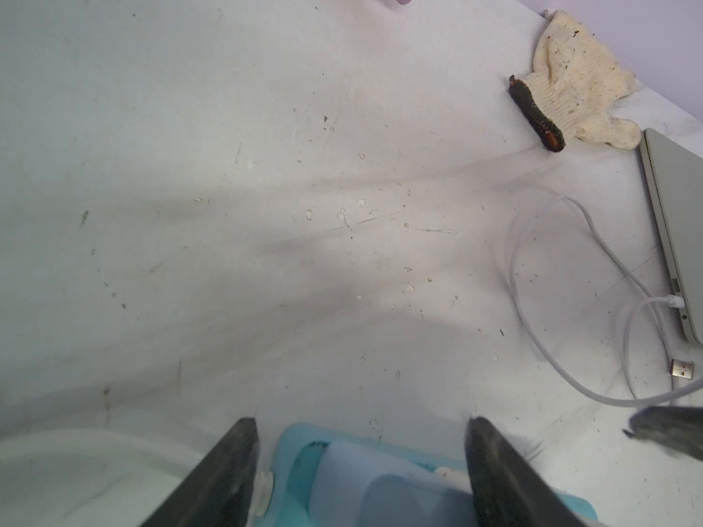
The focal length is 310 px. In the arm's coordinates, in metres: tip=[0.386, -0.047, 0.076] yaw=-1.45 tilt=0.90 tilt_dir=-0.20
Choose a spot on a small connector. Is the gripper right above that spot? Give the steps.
Small connector: pixel (680, 369)
Spot straight below the gripper: (320, 419)
Error right in the image ≈ 0.315 m
Error up in the image ≈ 0.026 m
Image right, in the arm's axes = (cos(yaw), sin(yaw)) = (cos(-1.45), sin(-1.45)) = (0.121, -0.993)
Image up, in the arm's axes = (-sin(yaw), cos(yaw)) = (0.993, 0.121)
Move = error right × image right + error up × image up = 0.315 × (0.121, -0.993) + 0.026 × (0.993, 0.121) = (0.064, -0.310) m
New position = tip + move = (0.386, -0.047) + (0.064, -0.310) = (0.450, -0.357) m
Distance to move = √(0.064² + (-0.310)²) = 0.317 m
Lined up (within 0.02 m)? 0.317 ≥ 0.02, so no
